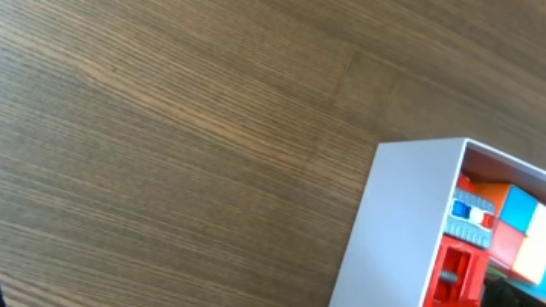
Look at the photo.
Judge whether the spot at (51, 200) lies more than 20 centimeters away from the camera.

yes

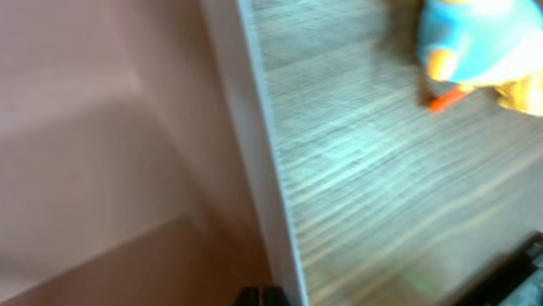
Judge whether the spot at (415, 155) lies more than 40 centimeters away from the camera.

no

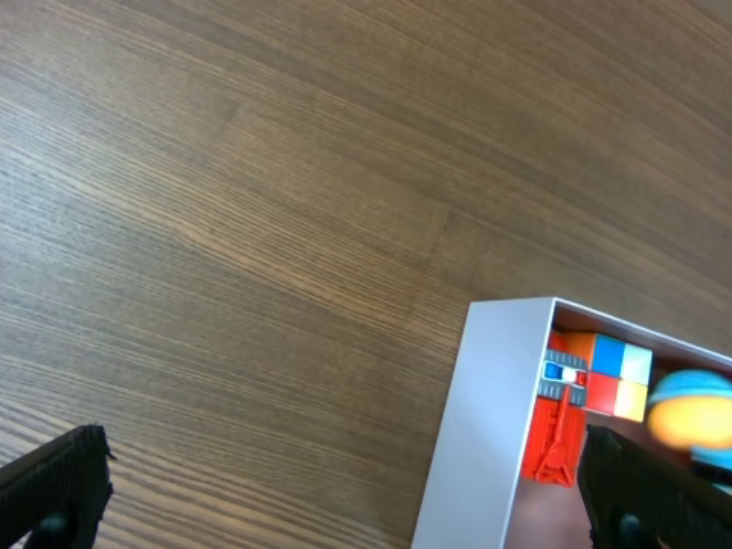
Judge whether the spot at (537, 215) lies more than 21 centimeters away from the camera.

yes

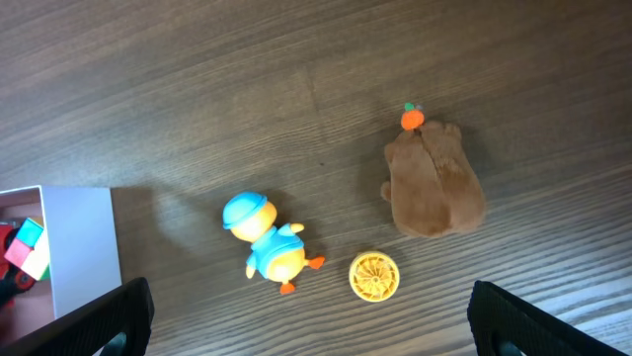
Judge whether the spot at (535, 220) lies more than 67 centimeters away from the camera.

no

